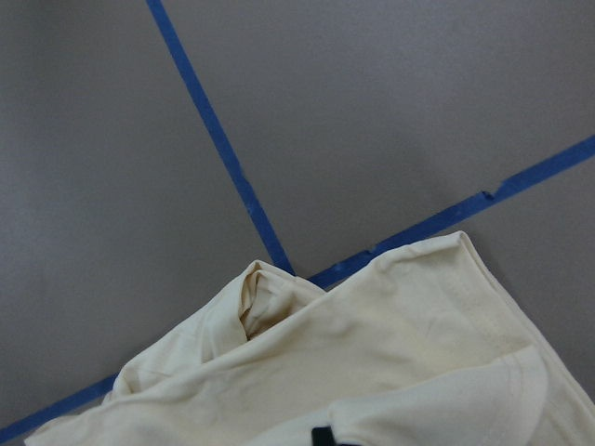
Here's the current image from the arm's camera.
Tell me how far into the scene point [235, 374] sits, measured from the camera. Its depth is about 26.5 centimeters.
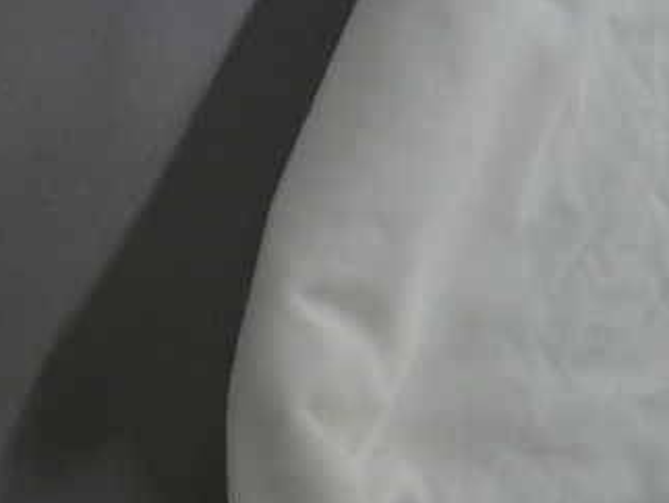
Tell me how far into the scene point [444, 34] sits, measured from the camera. Its depth is about 16.6 centimeters.
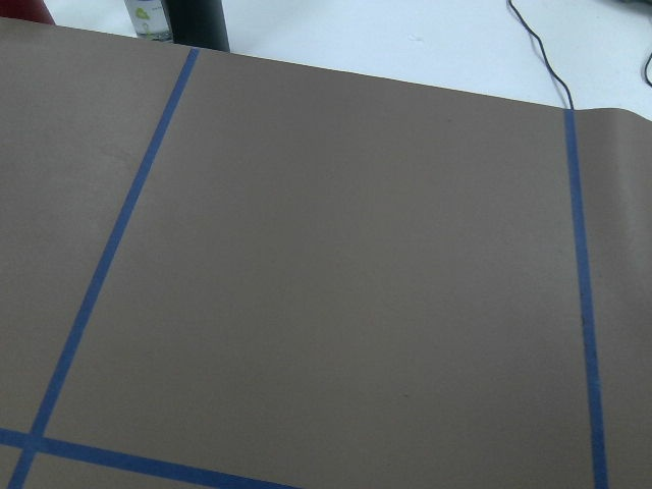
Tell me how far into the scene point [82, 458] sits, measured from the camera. Its depth is about 32.8 centimeters.
